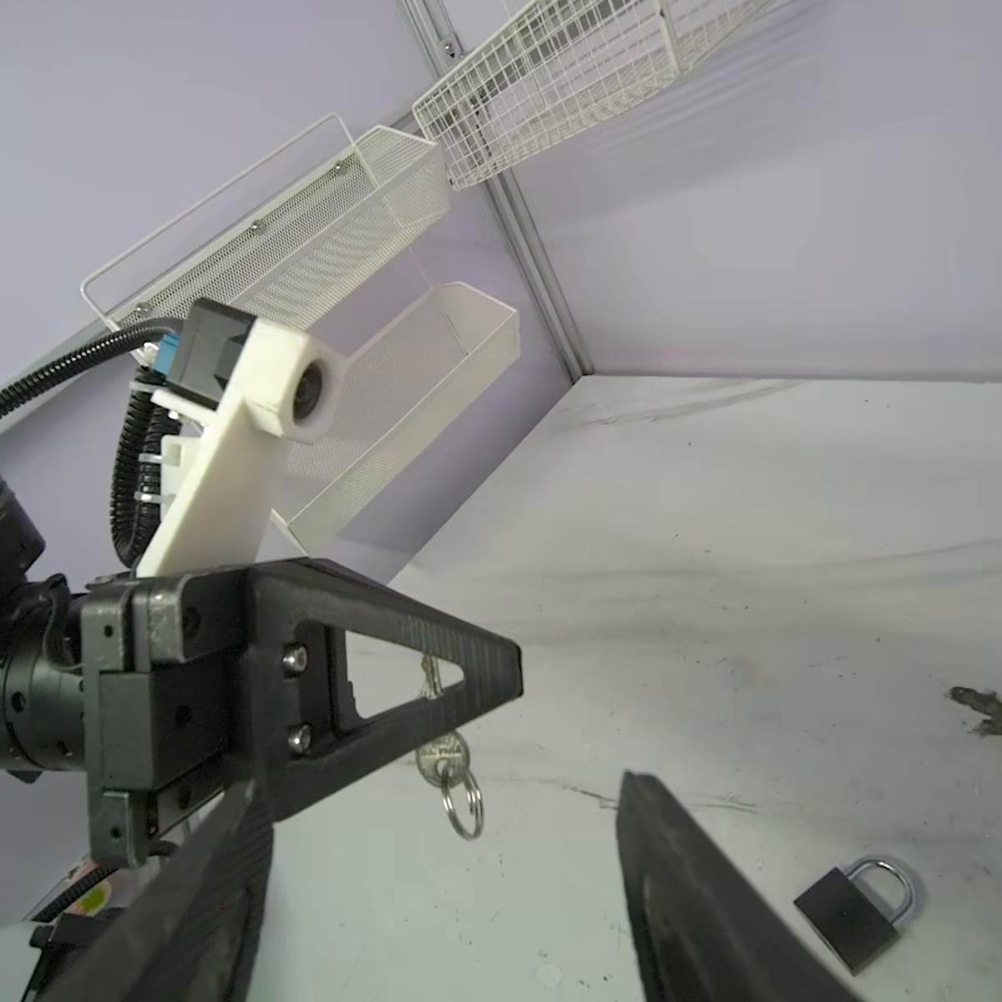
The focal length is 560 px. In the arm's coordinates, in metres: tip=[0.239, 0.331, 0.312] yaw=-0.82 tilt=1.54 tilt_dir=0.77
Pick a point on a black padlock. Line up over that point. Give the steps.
Black padlock: pixel (854, 912)
Going straight down, the gripper lands: below the picture
Gap right in the picture ≈ 0.067 m
Gap up in the picture ≈ 0.082 m
Picture right, in the arm's axes = (cos(yaw), sin(yaw)) = (cos(-0.82), sin(-0.82)) = (0.682, -0.731)
Picture up, in the arm's axes = (-sin(yaw), cos(yaw)) = (0.731, 0.682)
Move = gap right * picture right + gap up * picture up = 0.067 * (0.682, -0.731) + 0.082 * (0.731, 0.682) = (0.106, 0.007) m
Goal = tip + move = (0.239, 0.331) + (0.106, 0.007) = (0.345, 0.338) m
Distance to move = sqrt(0.106^2 + 0.007^2) = 0.106 m
Lined up to begin with (within 0.02 m)? 0.106 >= 0.02, so no
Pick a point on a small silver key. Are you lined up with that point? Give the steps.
Small silver key: pixel (441, 753)
Going straight down, the gripper lands: below the picture
Gap right in the picture ≈ -0.026 m
Gap up in the picture ≈ 0.050 m
Picture right, in the arm's axes = (cos(yaw), sin(yaw)) = (cos(-0.82), sin(-0.82)) = (0.682, -0.731)
Picture up, in the arm's axes = (-sin(yaw), cos(yaw)) = (0.731, 0.682)
Move = gap right * picture right + gap up * picture up = -0.026 * (0.682, -0.731) + 0.050 * (0.731, 0.682) = (0.019, 0.053) m
Goal = tip + move = (0.239, 0.331) + (0.019, 0.053) = (0.258, 0.384) m
Distance to move = sqrt(0.019^2 + 0.053^2) = 0.056 m
Lined up (within 0.02 m)? 0.056 >= 0.02, so no
